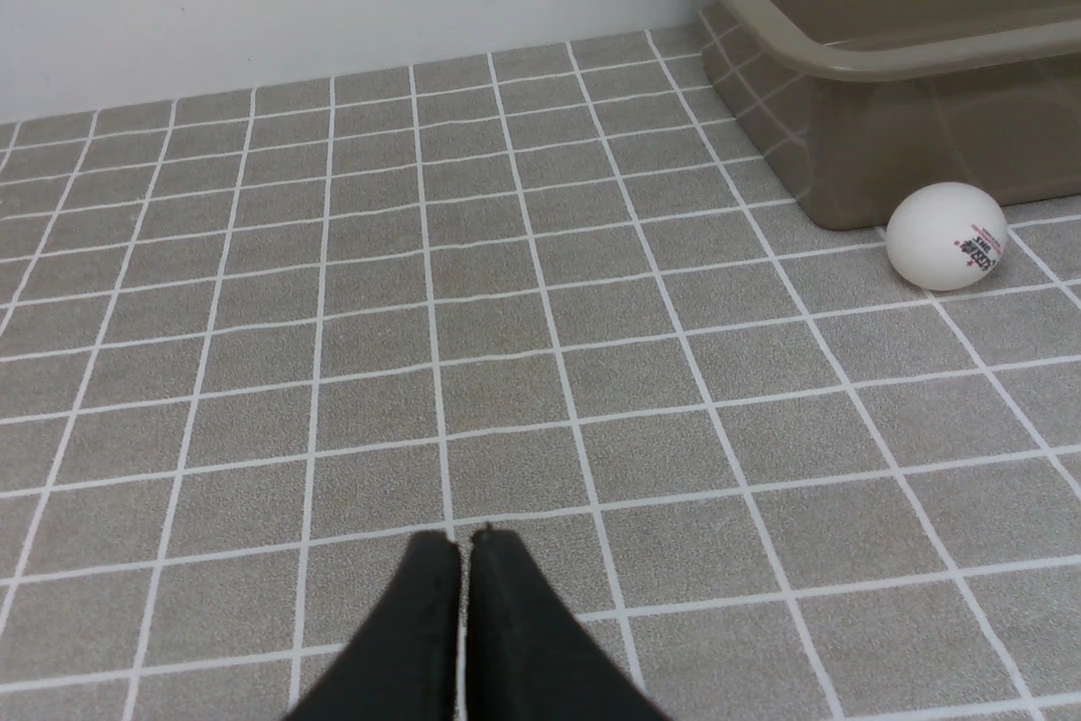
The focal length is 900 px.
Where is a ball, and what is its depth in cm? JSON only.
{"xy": [946, 236], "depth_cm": 34.1}
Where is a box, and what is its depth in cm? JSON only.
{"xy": [901, 129], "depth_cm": 35.2}
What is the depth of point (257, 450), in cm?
32.0
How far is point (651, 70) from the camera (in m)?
0.524
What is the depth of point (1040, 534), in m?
0.271
